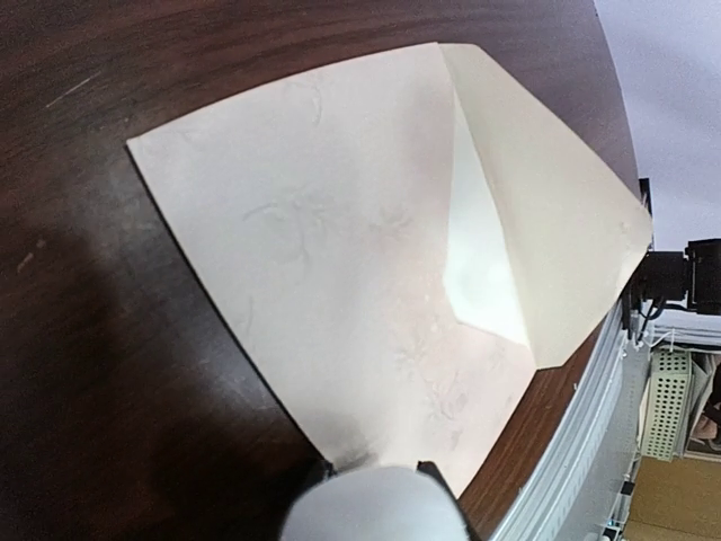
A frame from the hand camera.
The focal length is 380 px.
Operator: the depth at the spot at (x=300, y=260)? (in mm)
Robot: 89 mm
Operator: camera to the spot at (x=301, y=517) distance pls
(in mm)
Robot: 65 mm
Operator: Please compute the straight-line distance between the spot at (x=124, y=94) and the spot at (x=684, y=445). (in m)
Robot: 0.949 m
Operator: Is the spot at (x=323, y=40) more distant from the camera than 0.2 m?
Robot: No
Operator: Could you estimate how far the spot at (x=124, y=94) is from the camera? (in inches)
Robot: 2.3 in
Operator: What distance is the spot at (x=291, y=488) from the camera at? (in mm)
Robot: 89 mm
